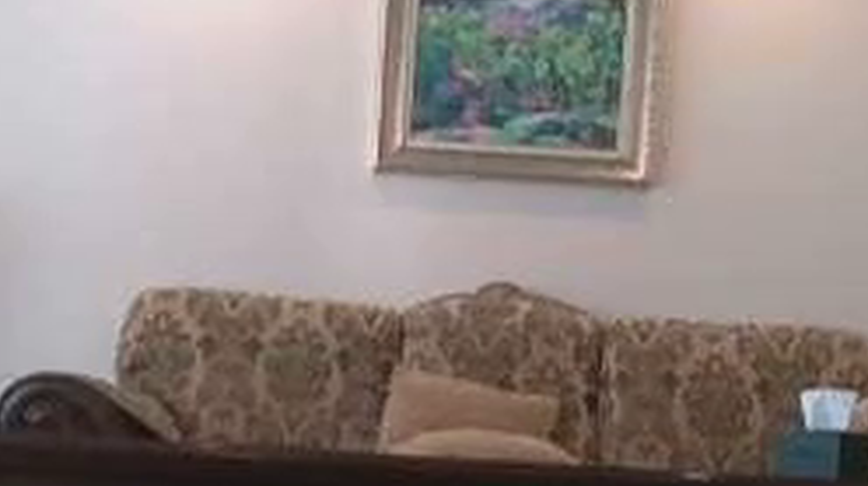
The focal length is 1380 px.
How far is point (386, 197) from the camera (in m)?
4.006
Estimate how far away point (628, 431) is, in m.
3.616
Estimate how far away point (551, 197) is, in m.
3.998
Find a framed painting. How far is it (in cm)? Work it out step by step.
Location: (526, 57)
Opposite edges: (385, 59), (658, 75)
Span in pixels = √((658 - 385)² + (75 - 59)²) = 273 px
True span ≈ 79.5 cm
Distance from the camera = focal length × true span / span in pixels = 1380 × 79.5 / 273 = 401.9 cm
